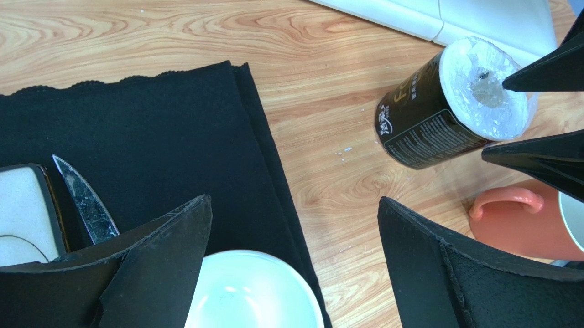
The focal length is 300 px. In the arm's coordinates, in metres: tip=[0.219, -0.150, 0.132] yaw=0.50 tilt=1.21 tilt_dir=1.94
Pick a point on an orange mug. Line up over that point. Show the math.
Orange mug: at (526, 221)
Spot straight below the gripper: (253, 227)
Gap right in the image: about 0.244 m
Gap up in the image: about 0.008 m
Image right, in the arm's axes = (cos(yaw), sin(yaw)) = (cos(0.50), sin(0.50)) = (0.878, 0.479)
Image up, in the arm's axes = (-sin(yaw), cos(yaw)) = (-0.479, 0.878)
Move = gap right * image right + gap up * image up = 0.244 * (0.878, 0.479) + 0.008 * (-0.479, 0.878) = (0.210, 0.124) m
New position = tip + move = (0.219, -0.150) + (0.210, 0.124) = (0.429, -0.026) m
Distance to move = sqrt(0.210^2 + 0.124^2) = 0.244 m
Already lined up (within 0.02 m)? 0.244 >= 0.02, so no
